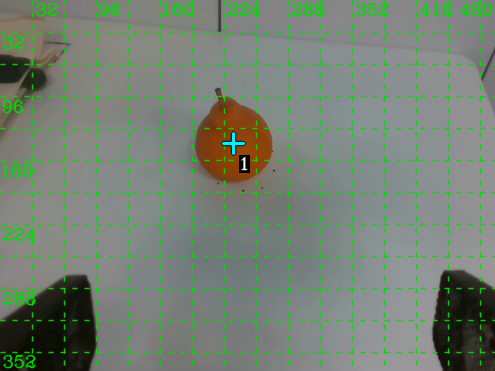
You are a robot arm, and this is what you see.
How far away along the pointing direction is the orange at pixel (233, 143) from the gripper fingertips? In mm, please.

301 millimeters.

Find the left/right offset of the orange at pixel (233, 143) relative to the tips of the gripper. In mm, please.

14 millimeters to the left.

